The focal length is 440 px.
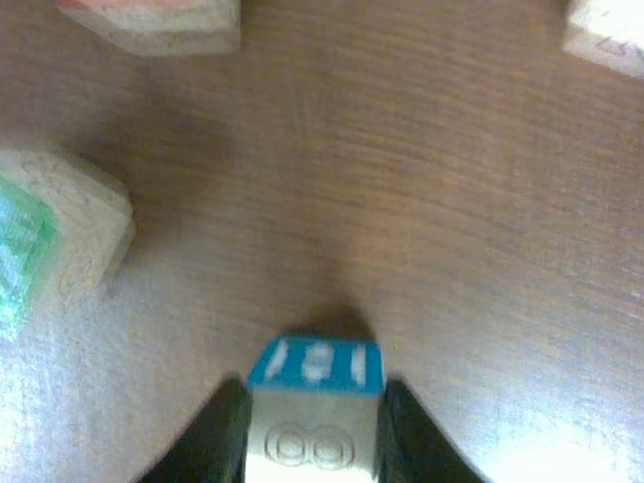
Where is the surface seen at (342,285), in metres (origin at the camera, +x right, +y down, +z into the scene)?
(0.006, 0.012, 0.117)

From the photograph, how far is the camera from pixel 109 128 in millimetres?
116

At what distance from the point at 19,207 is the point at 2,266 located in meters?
0.01

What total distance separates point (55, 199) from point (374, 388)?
80 mm

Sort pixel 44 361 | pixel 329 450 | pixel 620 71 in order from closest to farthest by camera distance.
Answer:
1. pixel 329 450
2. pixel 620 71
3. pixel 44 361

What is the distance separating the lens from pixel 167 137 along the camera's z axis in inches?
4.54

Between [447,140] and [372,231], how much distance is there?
0.097ft

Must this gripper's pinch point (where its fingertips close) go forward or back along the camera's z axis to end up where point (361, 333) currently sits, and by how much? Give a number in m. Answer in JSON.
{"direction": "forward", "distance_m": 0.023}

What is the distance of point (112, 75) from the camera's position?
0.11 metres

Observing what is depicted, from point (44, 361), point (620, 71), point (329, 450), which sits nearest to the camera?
point (329, 450)

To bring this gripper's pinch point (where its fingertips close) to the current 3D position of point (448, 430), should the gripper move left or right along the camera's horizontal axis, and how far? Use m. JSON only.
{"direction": "right", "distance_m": 0.037}

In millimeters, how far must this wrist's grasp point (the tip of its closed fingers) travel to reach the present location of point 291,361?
9

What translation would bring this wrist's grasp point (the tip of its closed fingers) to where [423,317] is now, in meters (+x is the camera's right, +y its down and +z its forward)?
(0.029, -0.014, 0.022)

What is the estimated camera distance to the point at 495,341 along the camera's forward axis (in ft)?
0.38

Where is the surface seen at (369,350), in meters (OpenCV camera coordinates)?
(0.012, 0.028, 0.112)

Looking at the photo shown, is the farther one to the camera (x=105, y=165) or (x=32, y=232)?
(x=105, y=165)

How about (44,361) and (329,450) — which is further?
(44,361)

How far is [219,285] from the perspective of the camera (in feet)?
0.39

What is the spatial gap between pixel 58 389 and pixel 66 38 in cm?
10.1

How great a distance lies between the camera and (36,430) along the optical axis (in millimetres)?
131

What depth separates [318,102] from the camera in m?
0.11

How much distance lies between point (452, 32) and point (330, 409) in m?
0.09

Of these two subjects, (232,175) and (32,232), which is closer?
(32,232)

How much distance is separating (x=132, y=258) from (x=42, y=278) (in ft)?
0.09

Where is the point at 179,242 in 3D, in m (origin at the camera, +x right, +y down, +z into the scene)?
(-0.039, 0.000, 0.119)

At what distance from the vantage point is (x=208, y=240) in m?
0.12

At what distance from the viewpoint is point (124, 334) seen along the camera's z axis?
0.12 meters
